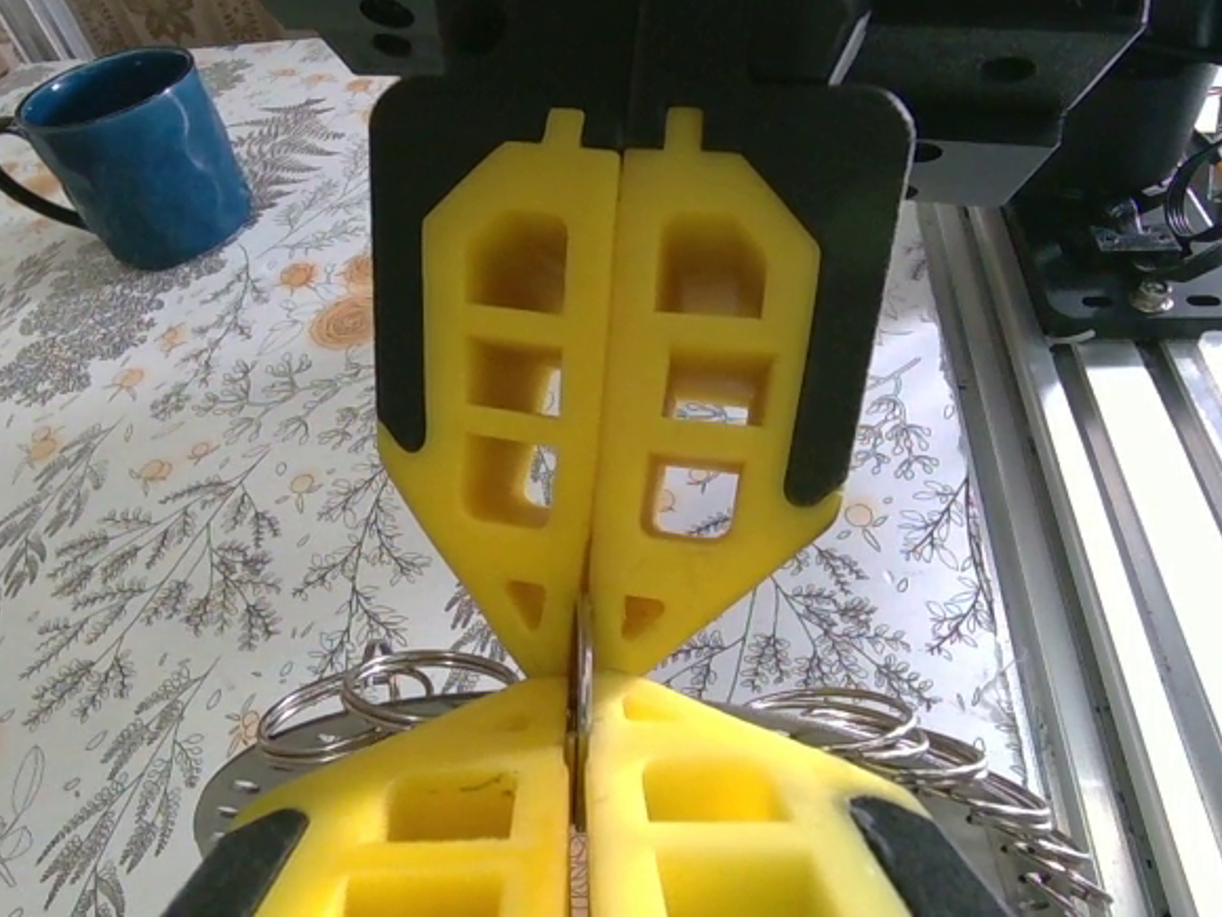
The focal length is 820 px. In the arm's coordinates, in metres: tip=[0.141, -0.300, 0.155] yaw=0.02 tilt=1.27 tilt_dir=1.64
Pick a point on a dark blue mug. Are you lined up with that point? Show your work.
Dark blue mug: pixel (125, 127)
Spot straight below the gripper: (577, 712)
Gap right in the picture ≈ -0.215 m
Gap up in the picture ≈ 0.321 m
Picture right, in the arm's axes = (cos(yaw), sin(yaw)) = (cos(0.02), sin(0.02)) = (1.000, 0.020)
Picture up, in the arm's axes = (-sin(yaw), cos(yaw)) = (-0.020, 1.000)
Move = gap right × picture right + gap up × picture up = -0.215 × (1.000, 0.020) + 0.321 × (-0.020, 1.000) = (-0.221, 0.317) m
Target = tip + move = (0.141, -0.300) + (-0.221, 0.317) = (-0.080, 0.017) m
Length of the move = √((-0.221)² + 0.317²) = 0.386 m
Lined up (within 0.02 m)? 0.386 ≥ 0.02, so no
